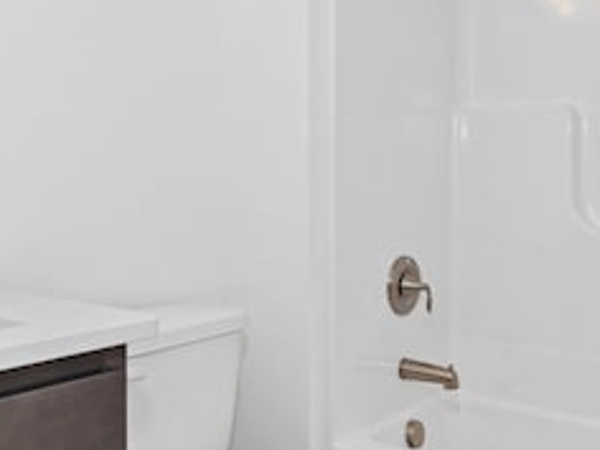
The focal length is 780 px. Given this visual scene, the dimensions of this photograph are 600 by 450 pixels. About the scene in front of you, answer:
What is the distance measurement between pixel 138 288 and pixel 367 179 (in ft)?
2.21

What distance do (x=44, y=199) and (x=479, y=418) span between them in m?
1.44

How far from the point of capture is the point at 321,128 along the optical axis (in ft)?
6.51

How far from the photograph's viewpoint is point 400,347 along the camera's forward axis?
229 centimetres

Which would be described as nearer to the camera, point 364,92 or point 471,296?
point 364,92

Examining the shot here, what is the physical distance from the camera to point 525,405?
7.90ft

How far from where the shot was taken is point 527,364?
2437mm

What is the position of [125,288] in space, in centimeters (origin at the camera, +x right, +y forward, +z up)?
(-42, 192, -15)

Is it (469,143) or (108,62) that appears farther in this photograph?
(469,143)

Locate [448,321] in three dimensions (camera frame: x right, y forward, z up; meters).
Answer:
(0.49, 2.56, -0.31)

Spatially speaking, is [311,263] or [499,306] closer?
[311,263]

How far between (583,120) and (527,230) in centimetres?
38

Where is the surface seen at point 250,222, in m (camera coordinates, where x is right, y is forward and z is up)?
(-0.13, 2.09, 0.01)

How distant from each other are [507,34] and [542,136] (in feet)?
1.16

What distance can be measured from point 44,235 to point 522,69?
1.54 m

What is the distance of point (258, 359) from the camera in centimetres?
207

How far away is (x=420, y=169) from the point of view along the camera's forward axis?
2.39 metres

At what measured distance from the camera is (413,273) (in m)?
2.32

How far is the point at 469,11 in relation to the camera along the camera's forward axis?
8.32 feet

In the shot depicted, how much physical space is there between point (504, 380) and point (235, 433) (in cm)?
90

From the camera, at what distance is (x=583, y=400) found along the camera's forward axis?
2326 millimetres
